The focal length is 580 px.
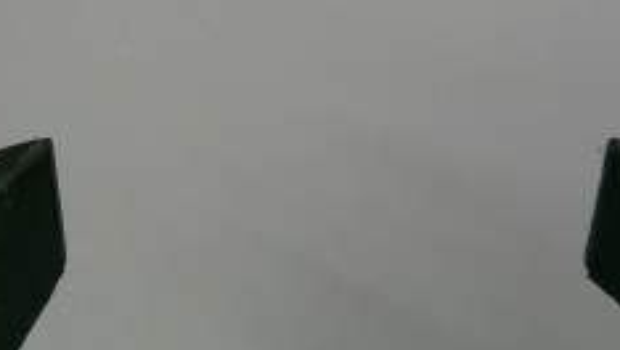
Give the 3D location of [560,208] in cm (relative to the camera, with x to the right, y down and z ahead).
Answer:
(9.9, 1.3, 23.8)

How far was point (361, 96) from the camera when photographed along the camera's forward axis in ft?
0.922

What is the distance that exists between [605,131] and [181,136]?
0.628 feet

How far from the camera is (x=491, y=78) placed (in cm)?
28.7

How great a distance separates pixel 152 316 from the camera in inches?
8.33

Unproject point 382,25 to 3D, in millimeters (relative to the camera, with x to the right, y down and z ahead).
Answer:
(40, -83, 316)

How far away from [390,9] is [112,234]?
0.644 ft

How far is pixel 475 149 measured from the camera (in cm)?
25.8

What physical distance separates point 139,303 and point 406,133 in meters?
0.136

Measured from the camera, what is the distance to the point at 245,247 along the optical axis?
0.751ft

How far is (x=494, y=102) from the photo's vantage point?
0.276m

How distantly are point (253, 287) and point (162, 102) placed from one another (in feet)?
0.371

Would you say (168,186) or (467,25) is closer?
(168,186)

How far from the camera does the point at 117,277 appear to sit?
22.1 cm

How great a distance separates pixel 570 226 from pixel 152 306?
163 mm

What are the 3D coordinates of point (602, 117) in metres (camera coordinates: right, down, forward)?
(0.132, -0.026, 0.268)

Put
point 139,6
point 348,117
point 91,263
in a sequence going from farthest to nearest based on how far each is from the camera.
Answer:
point 139,6 → point 348,117 → point 91,263

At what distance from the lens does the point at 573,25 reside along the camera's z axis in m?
0.312

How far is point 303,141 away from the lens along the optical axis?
10.38 inches

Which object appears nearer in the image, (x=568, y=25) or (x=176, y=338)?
(x=176, y=338)

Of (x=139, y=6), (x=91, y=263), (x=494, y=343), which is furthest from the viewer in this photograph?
(x=139, y=6)

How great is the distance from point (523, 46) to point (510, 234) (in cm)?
12.0

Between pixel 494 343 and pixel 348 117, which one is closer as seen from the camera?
pixel 494 343
